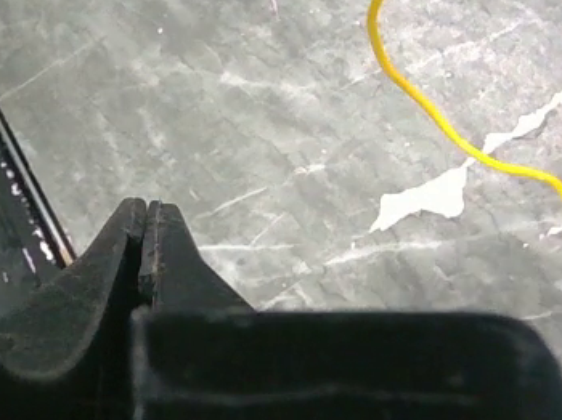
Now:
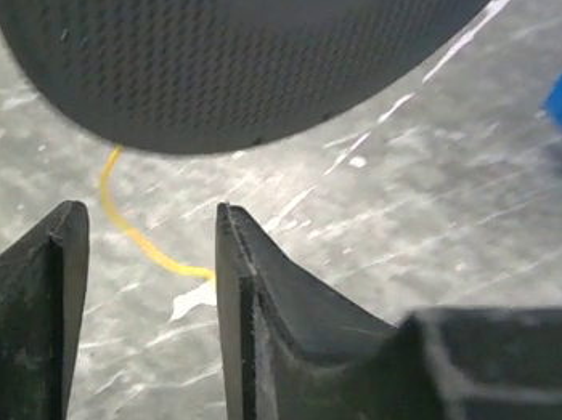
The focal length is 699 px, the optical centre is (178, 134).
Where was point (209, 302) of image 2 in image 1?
[436, 210]
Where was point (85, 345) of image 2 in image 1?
[231, 248]
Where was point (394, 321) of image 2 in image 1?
out of view
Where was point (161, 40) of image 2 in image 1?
moved
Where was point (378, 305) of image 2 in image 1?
out of view
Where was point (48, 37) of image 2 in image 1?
moved
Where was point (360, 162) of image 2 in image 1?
out of view
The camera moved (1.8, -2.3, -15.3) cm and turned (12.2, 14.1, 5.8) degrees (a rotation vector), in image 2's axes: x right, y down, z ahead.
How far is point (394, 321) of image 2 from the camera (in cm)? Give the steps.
Match in image 1: out of view, so can't triangulate
Depth ≈ 38.8 cm
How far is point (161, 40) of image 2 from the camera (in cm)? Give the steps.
Match in image 1: it moved, so can't triangulate
Depth ≈ 17.7 cm
